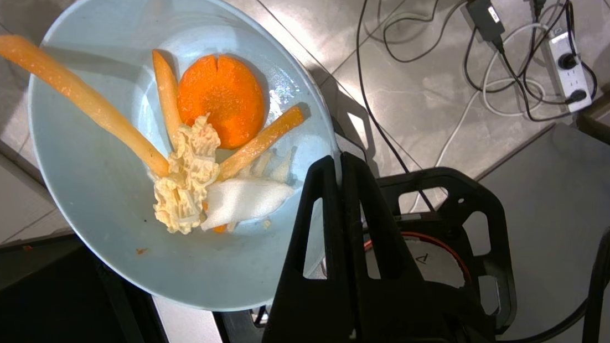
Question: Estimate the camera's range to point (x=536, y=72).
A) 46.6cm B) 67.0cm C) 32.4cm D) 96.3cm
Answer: D

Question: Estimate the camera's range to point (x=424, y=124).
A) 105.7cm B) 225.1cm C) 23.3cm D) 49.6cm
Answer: A

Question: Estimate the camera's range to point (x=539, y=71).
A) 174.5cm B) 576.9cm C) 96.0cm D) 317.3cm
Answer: C

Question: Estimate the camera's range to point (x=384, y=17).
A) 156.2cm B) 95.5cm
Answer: B

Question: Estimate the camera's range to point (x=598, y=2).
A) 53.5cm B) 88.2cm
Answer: B

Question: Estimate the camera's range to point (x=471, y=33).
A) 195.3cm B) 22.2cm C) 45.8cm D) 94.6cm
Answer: D

